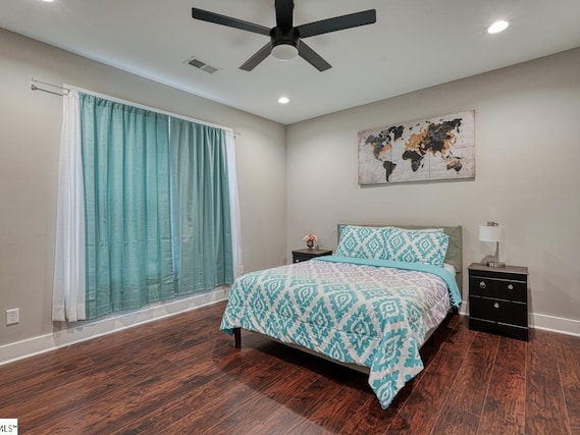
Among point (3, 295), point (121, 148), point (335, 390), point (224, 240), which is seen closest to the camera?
point (335, 390)

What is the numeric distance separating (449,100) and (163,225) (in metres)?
3.79

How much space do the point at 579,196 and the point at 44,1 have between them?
4.95m

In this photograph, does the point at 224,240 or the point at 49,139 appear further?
the point at 224,240

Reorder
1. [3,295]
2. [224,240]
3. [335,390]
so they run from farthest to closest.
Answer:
[224,240], [3,295], [335,390]

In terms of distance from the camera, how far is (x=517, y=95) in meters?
3.28

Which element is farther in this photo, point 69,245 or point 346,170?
point 346,170

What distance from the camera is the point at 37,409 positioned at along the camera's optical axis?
1994mm

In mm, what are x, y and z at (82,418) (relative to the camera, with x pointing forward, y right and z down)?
(1892, -1276, 1233)

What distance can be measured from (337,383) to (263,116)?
13.4 ft

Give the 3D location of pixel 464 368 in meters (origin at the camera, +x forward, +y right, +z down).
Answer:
(2.40, 1.38, 1.19)

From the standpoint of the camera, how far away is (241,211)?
15.4 ft

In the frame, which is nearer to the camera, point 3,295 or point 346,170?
point 3,295

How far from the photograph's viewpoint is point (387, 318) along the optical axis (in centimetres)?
194

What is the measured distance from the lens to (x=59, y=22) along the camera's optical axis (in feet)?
8.45

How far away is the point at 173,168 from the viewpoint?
379 cm

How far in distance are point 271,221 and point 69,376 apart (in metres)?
3.34

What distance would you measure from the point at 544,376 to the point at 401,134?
9.69 ft

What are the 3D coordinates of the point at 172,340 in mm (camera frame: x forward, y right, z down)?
(3060, -1167, 1230)

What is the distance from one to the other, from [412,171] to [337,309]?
8.39ft

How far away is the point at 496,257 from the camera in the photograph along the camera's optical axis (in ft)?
11.2

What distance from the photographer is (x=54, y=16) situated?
2.50 metres

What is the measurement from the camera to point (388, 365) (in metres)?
1.89
